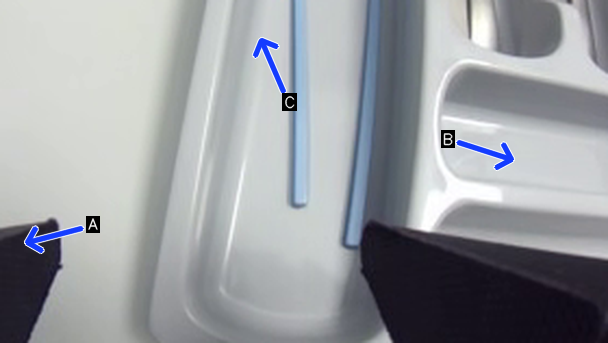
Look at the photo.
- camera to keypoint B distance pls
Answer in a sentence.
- The z-distance from the camera to keypoint B is 20.5 cm.
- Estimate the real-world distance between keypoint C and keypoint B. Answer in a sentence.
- Taking depth into account, keypoint C and keypoint B are 12.5 cm apart.
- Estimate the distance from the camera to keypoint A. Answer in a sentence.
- Keypoint A has a depth from the camera of 8.2 cm.
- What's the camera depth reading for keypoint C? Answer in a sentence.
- The camera depth at keypoint C is 21.8 cm.
